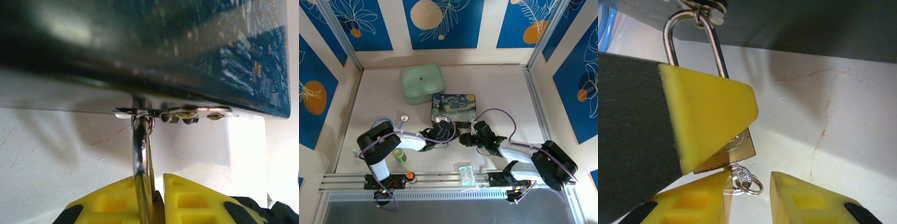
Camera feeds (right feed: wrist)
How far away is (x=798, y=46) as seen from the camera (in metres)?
0.107

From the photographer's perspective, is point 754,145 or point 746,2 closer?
point 746,2

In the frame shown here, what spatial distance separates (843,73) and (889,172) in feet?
0.168

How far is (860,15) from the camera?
0.208 ft

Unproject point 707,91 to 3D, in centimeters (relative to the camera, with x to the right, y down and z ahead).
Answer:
(-1.3, -0.7, 6.7)

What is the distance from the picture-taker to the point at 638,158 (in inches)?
2.29

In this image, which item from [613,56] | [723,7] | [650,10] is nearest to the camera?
[613,56]

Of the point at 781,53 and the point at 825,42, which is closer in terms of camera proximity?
the point at 825,42

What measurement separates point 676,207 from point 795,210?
0.124 feet

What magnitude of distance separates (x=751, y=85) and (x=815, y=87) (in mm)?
45

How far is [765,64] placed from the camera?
0.134 metres

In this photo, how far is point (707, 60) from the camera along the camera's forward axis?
17.0 centimetres

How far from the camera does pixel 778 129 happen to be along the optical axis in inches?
4.82

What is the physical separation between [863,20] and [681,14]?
0.074 m

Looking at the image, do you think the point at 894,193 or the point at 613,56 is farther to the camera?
the point at 894,193

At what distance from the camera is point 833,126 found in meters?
0.104

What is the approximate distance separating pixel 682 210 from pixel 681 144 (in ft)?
0.066

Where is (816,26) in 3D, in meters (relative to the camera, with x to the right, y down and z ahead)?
(0.028, -0.034, 0.078)

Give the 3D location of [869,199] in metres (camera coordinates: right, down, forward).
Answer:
(0.056, 0.040, 0.091)

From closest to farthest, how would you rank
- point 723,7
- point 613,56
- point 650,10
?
1. point 613,56
2. point 723,7
3. point 650,10

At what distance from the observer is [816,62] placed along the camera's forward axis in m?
0.113

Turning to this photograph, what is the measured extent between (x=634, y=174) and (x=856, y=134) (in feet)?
0.313

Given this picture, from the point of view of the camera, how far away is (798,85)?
118mm
